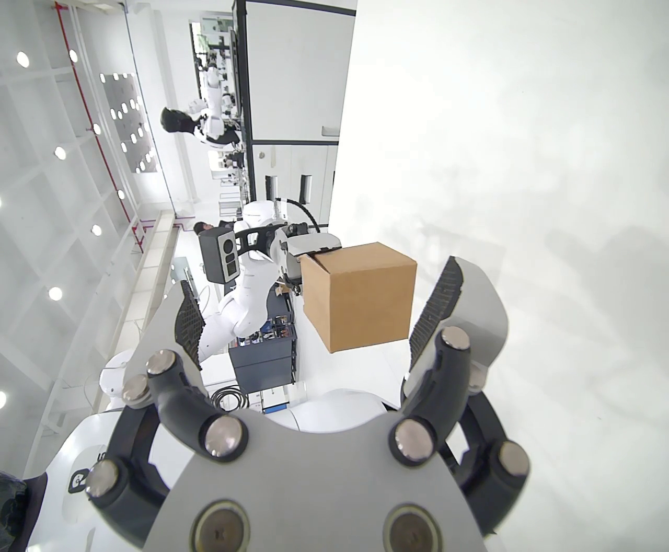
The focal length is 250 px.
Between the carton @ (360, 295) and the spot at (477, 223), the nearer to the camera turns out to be the carton @ (360, 295).
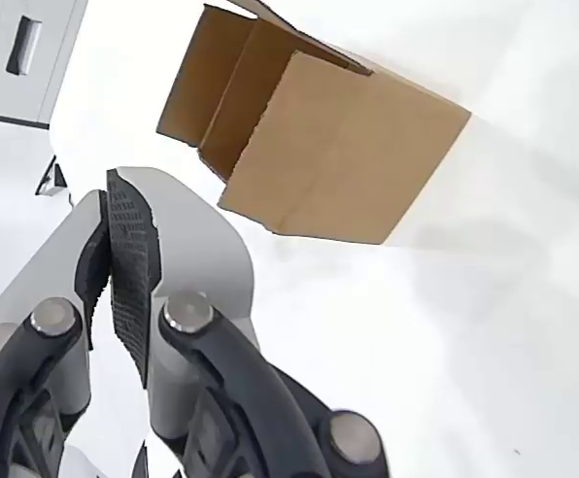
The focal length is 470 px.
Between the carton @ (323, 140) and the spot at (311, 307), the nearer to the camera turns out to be the carton @ (323, 140).
